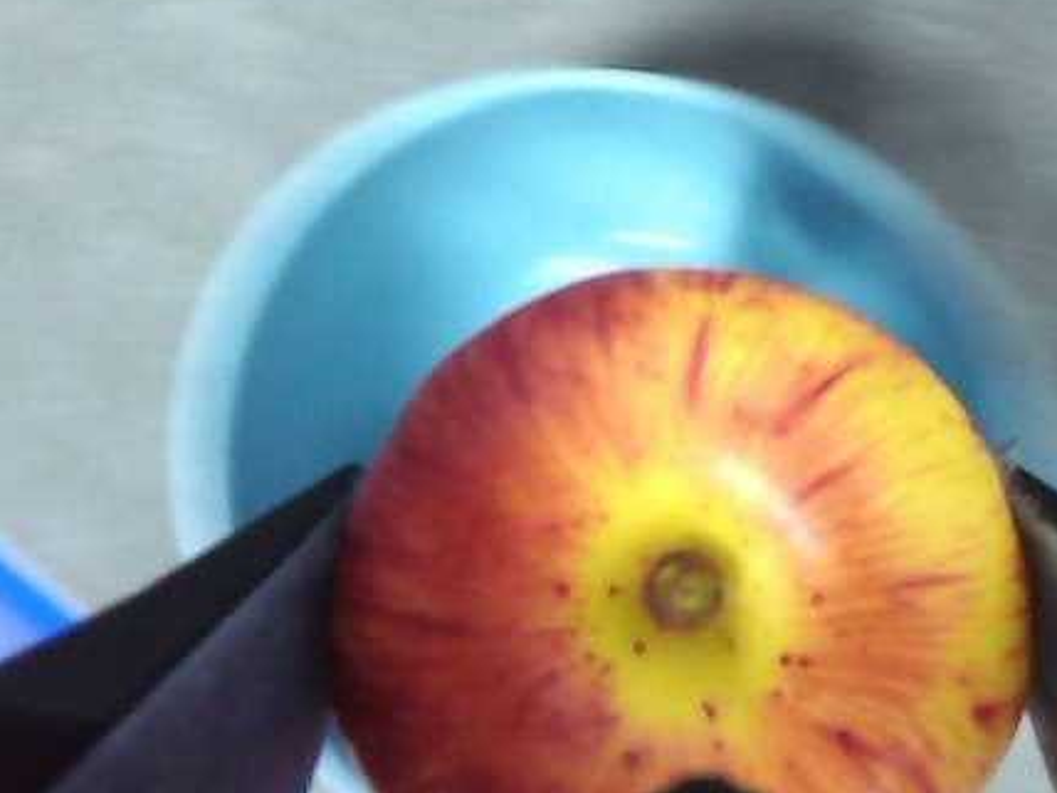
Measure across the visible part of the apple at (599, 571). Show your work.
True size ≈ 6.7 cm
Edge pixels: (337, 571), (1023, 571)
Size in pixels = 1023 − 337 = 686 px
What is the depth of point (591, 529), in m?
0.099
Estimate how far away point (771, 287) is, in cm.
11.0
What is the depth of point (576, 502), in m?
0.099
